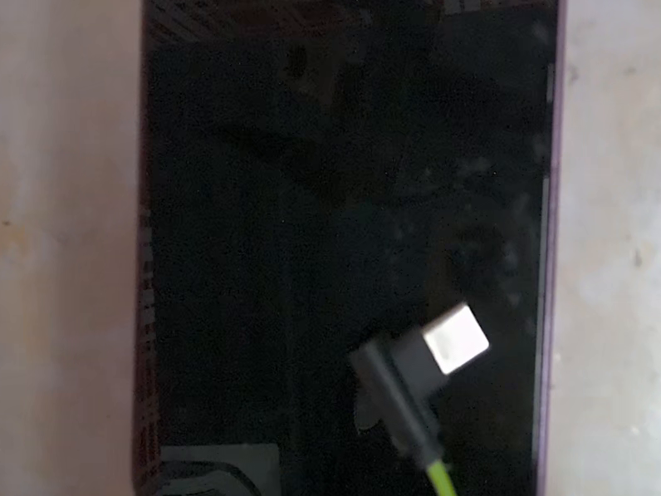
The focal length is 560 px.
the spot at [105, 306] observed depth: 4.4 in
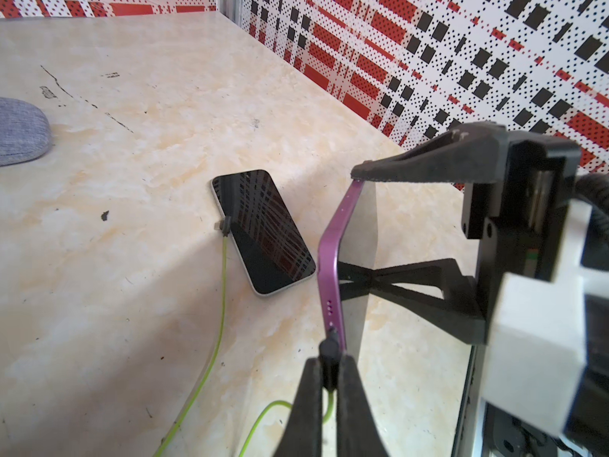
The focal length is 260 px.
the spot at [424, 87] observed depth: 18.1 in
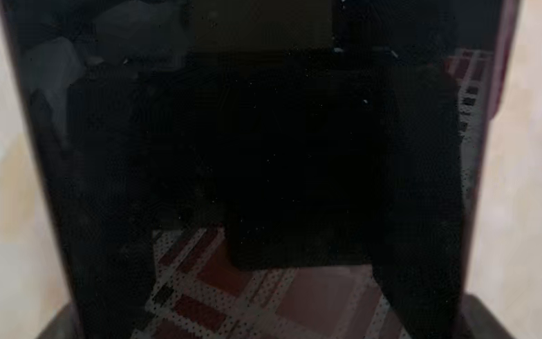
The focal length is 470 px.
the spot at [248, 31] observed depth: 2.7 in
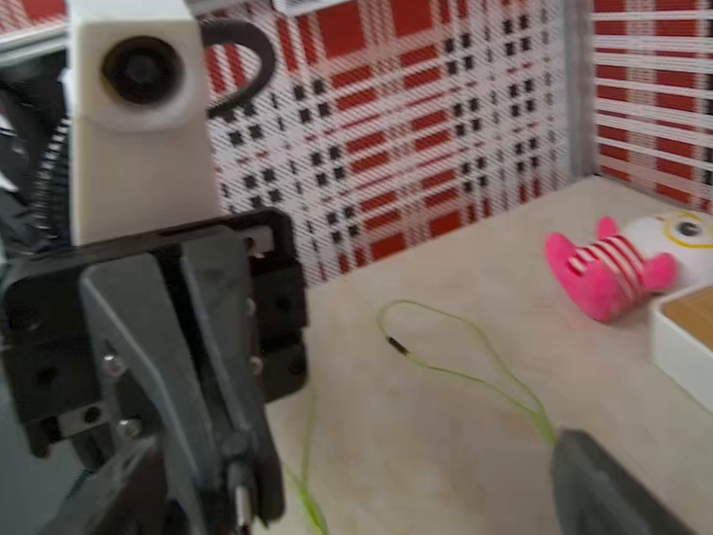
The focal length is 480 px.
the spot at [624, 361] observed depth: 20.2 in
